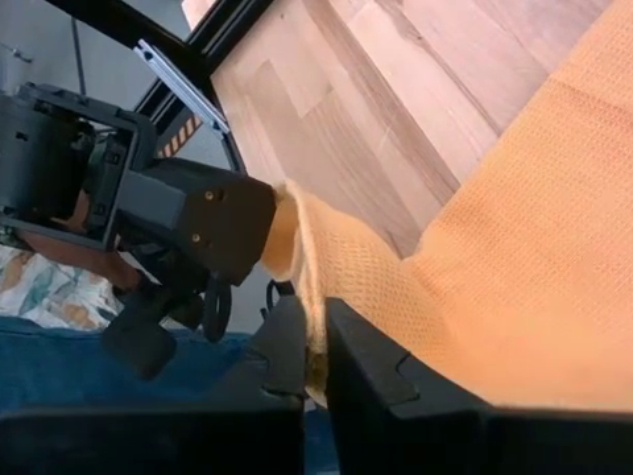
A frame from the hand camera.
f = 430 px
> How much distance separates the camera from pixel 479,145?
roughly 34.8 centimetres
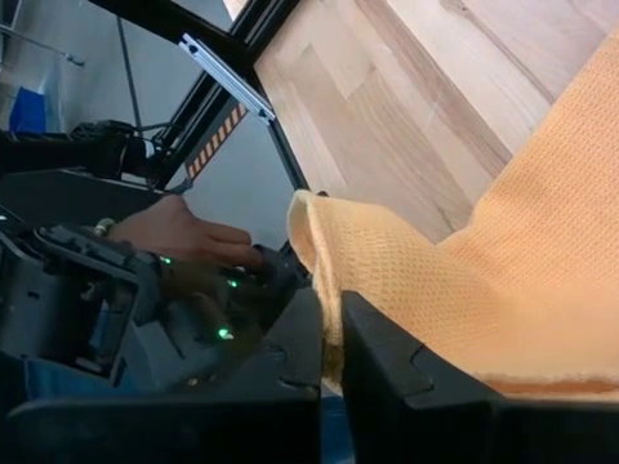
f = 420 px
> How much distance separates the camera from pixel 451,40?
roughly 38.0 centimetres
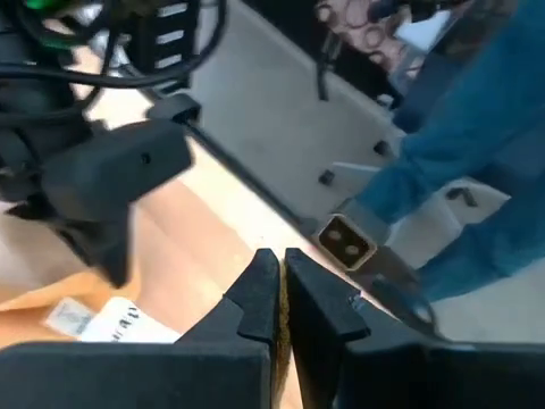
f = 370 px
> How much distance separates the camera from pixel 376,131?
roughly 189.9 centimetres
